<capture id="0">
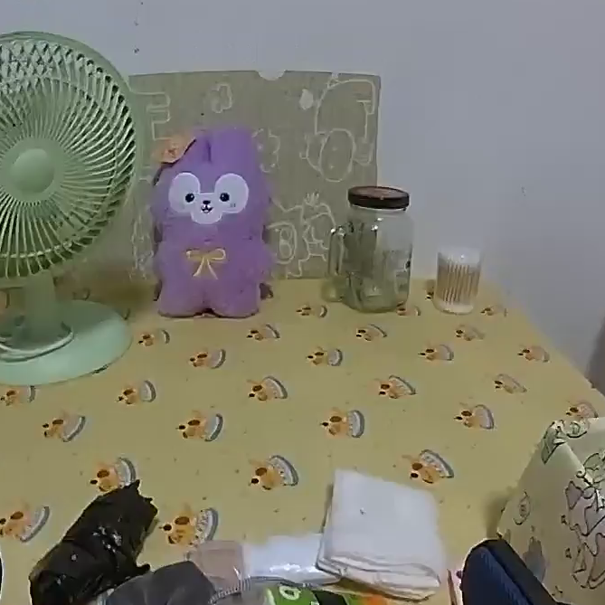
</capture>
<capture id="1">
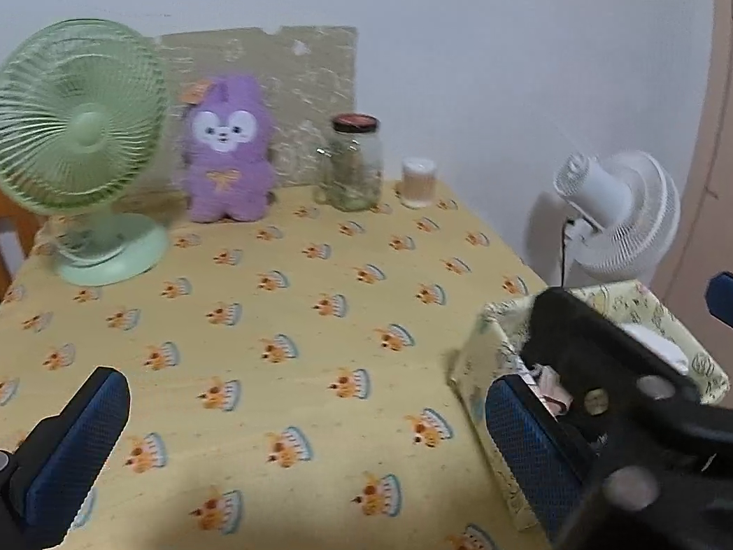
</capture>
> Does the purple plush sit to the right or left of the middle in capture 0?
Left.
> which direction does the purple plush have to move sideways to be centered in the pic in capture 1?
Right.
